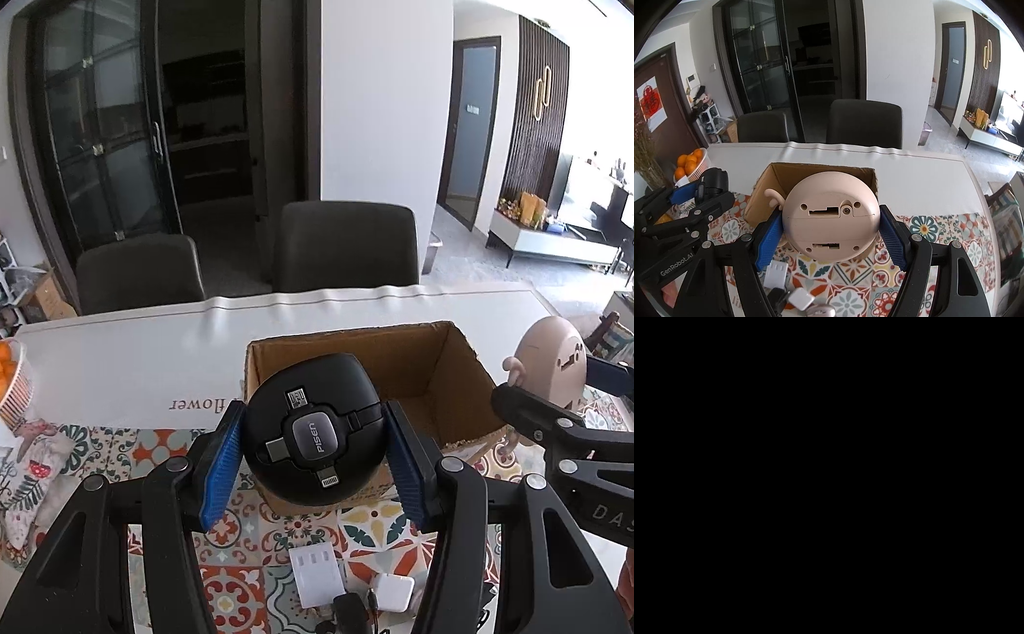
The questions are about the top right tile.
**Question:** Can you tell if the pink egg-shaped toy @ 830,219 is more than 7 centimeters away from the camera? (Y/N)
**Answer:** Y

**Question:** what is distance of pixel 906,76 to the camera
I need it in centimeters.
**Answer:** Approx. 99.5 centimeters

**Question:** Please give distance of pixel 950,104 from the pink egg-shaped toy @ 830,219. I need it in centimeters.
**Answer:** Approx. 404.4 centimeters

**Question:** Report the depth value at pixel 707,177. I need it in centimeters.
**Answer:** Approx. 11.9 centimeters

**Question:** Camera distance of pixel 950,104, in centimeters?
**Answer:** Approx. 249.6 centimeters

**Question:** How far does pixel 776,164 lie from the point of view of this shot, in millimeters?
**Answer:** Approx. 331 millimeters

